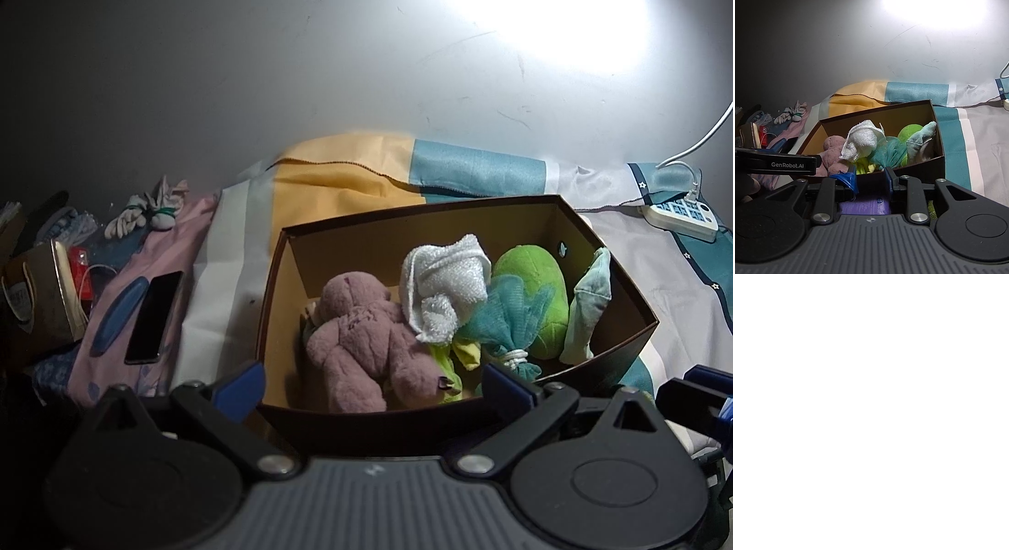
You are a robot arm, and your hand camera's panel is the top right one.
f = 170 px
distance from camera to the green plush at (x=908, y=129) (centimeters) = 38
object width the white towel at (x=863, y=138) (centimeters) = 7
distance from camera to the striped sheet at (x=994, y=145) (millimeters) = 325
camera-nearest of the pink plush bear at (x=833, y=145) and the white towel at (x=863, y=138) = white towel
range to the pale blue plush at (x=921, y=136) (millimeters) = 275
